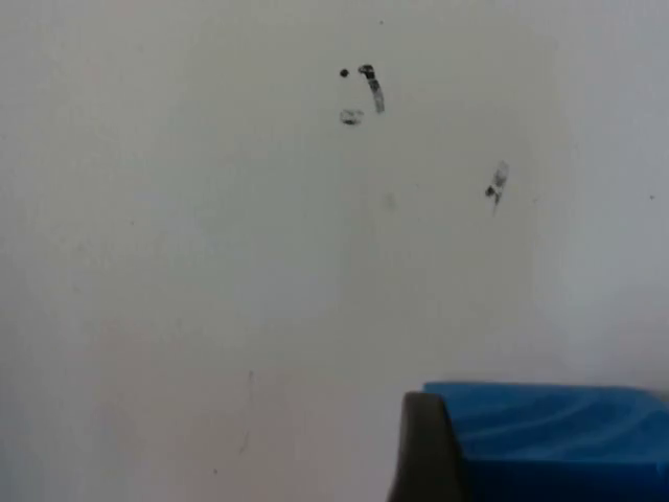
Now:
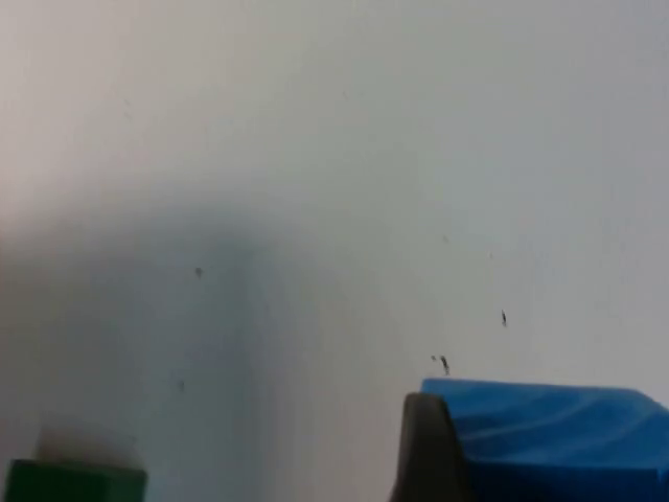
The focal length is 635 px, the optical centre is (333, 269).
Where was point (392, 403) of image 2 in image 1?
[300, 220]
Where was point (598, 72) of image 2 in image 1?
out of view
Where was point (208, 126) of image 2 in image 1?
out of view
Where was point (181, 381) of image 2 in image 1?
out of view
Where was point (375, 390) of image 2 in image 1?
[261, 200]
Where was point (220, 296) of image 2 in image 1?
out of view
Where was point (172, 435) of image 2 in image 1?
out of view
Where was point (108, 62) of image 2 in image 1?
out of view
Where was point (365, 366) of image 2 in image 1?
[231, 154]
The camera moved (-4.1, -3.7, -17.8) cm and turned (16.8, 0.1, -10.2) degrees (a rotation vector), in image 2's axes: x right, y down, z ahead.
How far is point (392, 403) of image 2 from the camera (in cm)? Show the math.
Same point in image 1: (300, 220)
Lens distortion: small
Without the rotation = (300, 220) rotated by (-16.8, -0.1, 10.2) degrees = (291, 402)
Parallax in x = 291 - 392 = -101 px
Pixels from centre = 291 - 333 = -42 px
Depth = (focal length * move right - pixels from centre * move ahead) / parallax = (635 * (-4.1) - (-42) * (-17.8)) / (-101) = (-2603.5 - 747.6) / (-101) = -3351.1 / (-101) = 33.2 cm
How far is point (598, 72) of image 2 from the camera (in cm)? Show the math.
Same point in image 1: out of view, so can't triangulate
Estimated depth ≈ 36.2 cm
